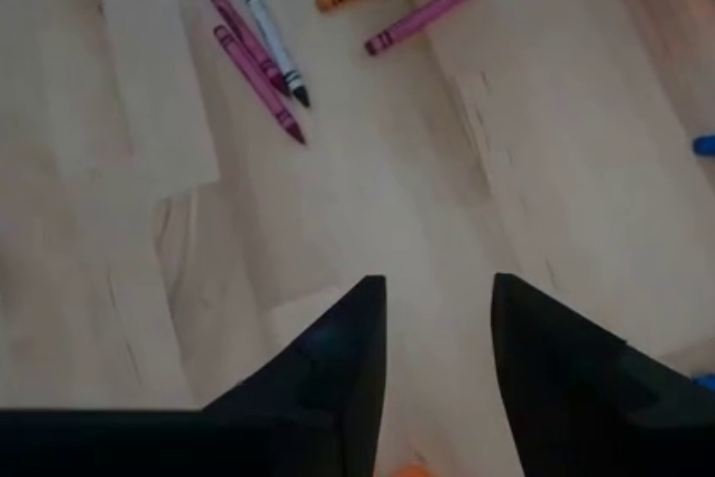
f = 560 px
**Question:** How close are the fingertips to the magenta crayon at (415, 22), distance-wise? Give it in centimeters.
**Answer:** around 24.5 centimeters

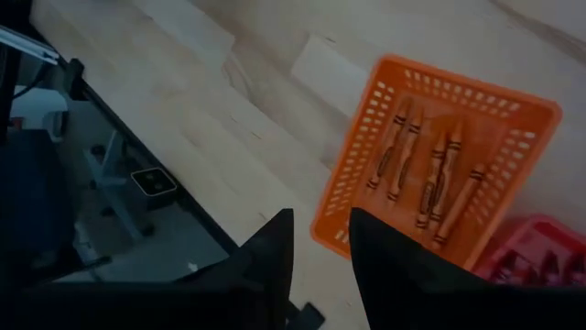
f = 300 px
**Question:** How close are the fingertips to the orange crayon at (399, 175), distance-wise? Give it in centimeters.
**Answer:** around 16.9 centimeters

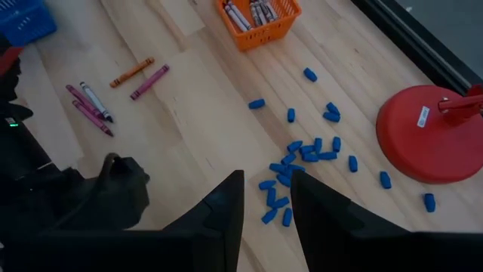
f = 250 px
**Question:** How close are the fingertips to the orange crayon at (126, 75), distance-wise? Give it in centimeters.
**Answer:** around 37.4 centimeters

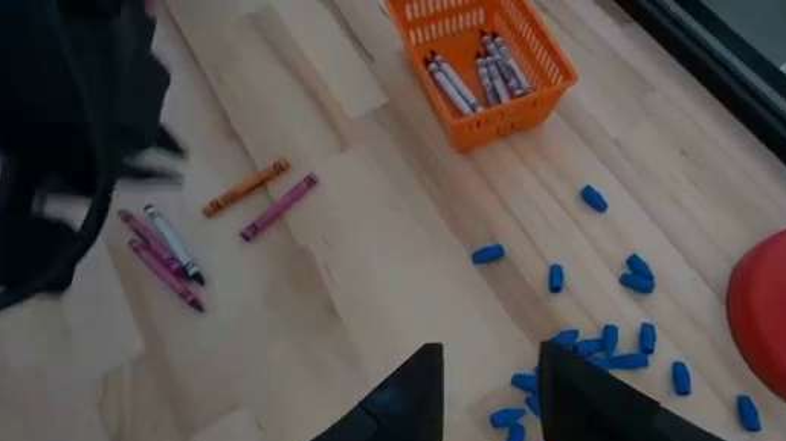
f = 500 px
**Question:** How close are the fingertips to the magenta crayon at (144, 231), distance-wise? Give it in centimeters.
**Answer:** around 40.0 centimeters

